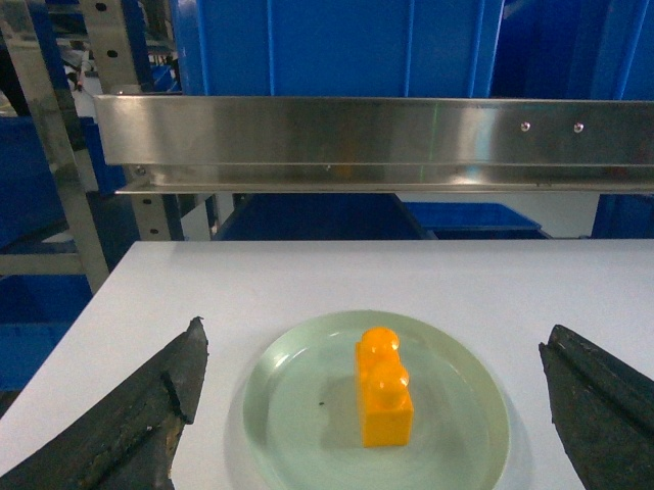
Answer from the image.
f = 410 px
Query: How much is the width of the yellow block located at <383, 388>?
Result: about 0.034 m
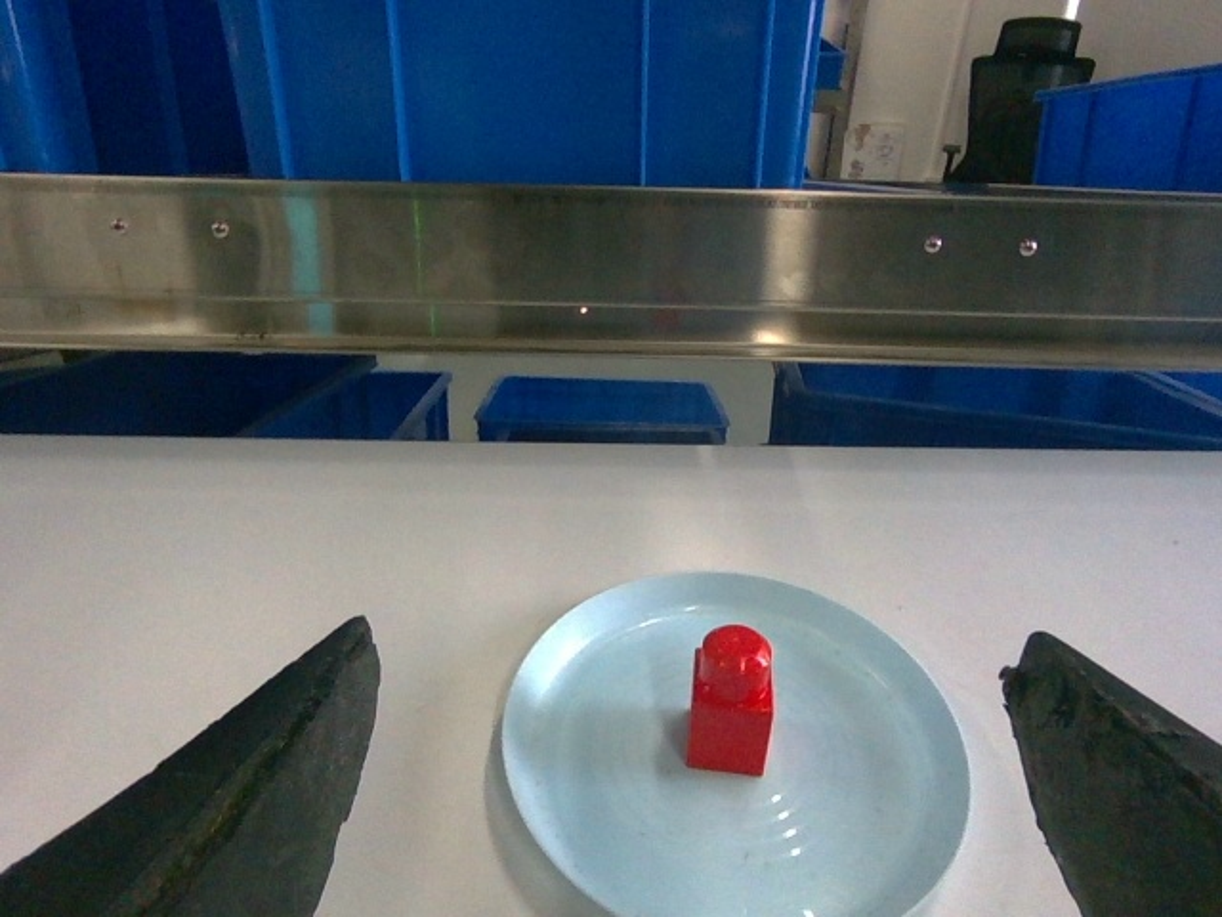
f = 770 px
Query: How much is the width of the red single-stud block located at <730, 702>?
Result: about 0.031 m
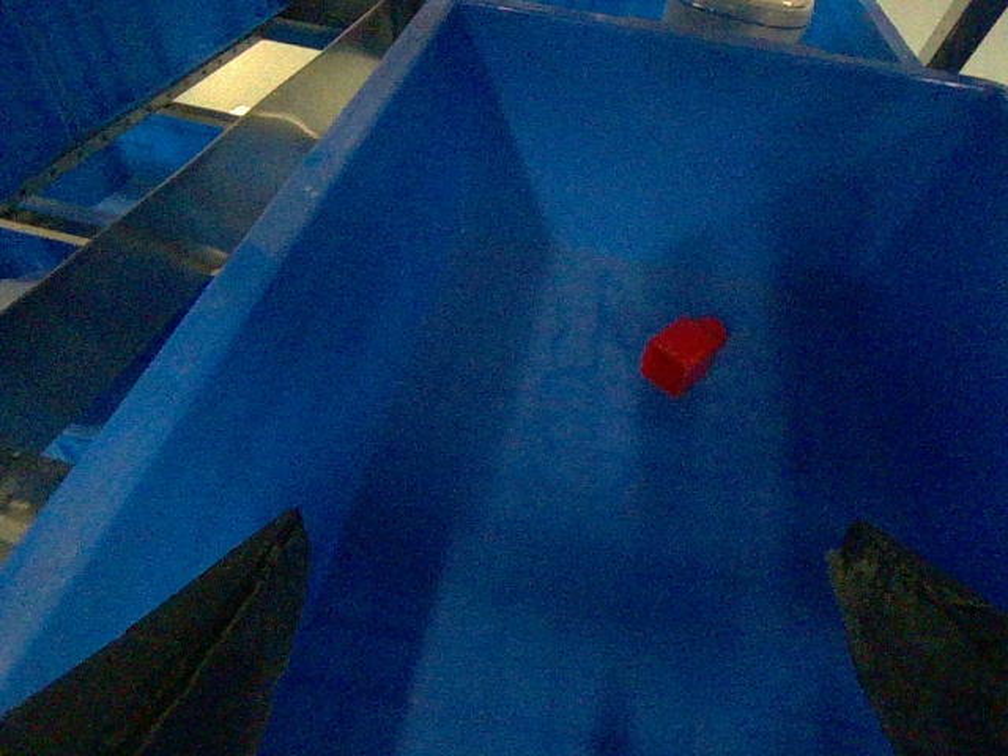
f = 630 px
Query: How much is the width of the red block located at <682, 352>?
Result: about 0.060 m
